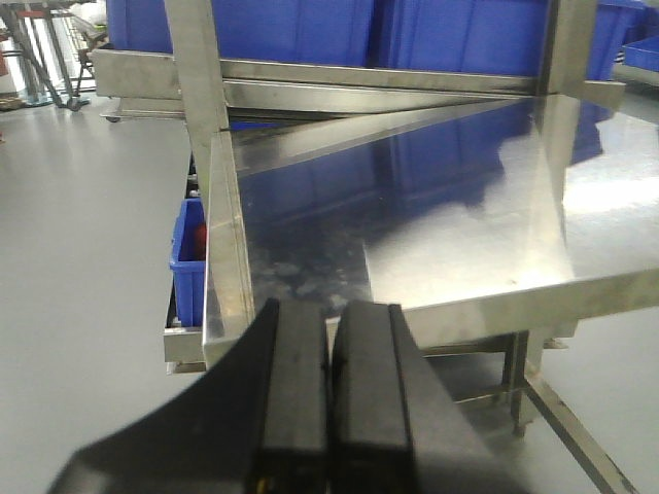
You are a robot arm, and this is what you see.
Which is the more distant of the point at (431,474) and the point at (283,67)? I think the point at (283,67).
Which of the point at (376,477) or the point at (232,60) is the shorter distance from the camera? Pretty sure it's the point at (376,477).
Tell me if the point at (297,268) is farther away than the point at (544,362). (Y/N) N
What's the distance from my viewpoint to the point at (109,284)? No need to be exact. It's roughly 178 cm from the lens.
